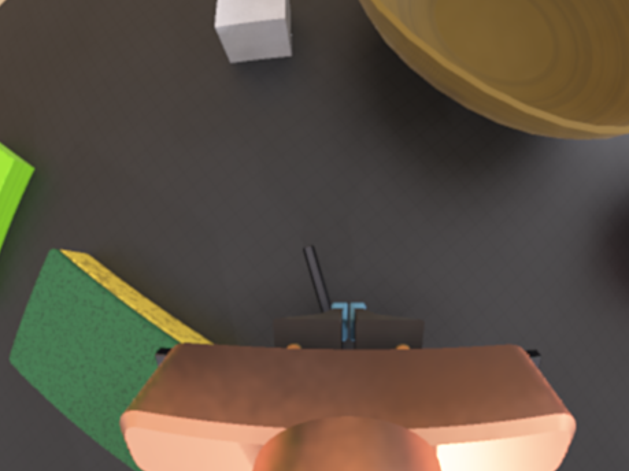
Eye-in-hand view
1. Looking at this photo, what's the depth of the block at <254, 23>, in centimeters?
16.7 cm
2. Is the point at <21, 273> nearer the camera than the sponge at <92, 345> is? (yes/no)
no
3. What is the distance between the point at <21, 273> and the block at <254, 23>, measured point to point, in centimeters?
19.3 cm
4. In this picture, how far from the camera is the point at <587, 286>, in centimeters?
17.4 cm
